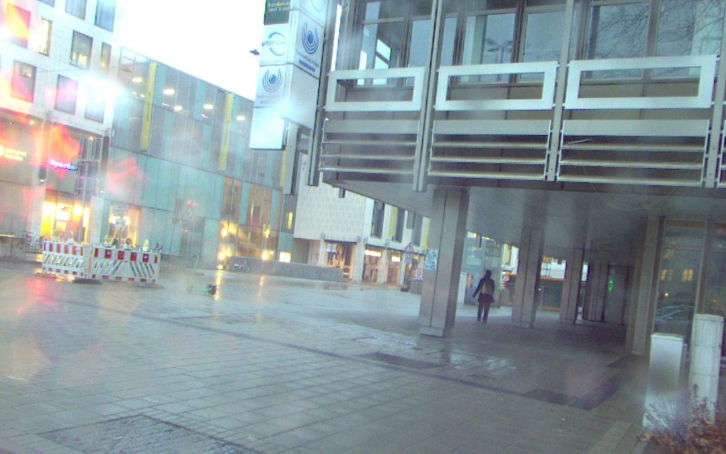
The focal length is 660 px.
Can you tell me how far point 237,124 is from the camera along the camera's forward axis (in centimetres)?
7123

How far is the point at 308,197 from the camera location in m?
79.7

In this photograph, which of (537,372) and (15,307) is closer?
(537,372)

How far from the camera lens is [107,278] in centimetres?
1940

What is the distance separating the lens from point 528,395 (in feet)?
27.9

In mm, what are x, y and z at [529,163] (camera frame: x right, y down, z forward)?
(2968, -1083, 11948)

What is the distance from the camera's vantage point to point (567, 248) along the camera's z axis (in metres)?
29.5

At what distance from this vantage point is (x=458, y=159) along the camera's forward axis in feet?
41.5

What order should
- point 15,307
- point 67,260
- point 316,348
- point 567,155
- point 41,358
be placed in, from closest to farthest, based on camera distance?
1. point 41,358
2. point 316,348
3. point 15,307
4. point 567,155
5. point 67,260

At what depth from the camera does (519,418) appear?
23.0 ft

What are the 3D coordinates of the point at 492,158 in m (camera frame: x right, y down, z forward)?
(2.42, -1.22, 12.56)

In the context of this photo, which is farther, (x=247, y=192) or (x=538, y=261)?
(x=247, y=192)

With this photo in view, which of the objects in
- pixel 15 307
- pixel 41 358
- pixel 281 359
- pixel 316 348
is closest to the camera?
pixel 41 358

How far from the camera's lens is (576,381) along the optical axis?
1028 centimetres

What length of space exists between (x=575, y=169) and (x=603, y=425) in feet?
21.3

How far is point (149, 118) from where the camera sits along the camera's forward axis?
60719mm

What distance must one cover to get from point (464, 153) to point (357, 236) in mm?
61937

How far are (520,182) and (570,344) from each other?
15.7ft

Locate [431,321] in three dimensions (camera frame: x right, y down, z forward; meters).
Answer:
(1.47, 1.96, 14.12)

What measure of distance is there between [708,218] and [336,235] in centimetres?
6356

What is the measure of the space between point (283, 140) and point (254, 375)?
32.6ft

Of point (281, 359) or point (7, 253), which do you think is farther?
point (7, 253)

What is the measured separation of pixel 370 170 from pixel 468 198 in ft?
7.78
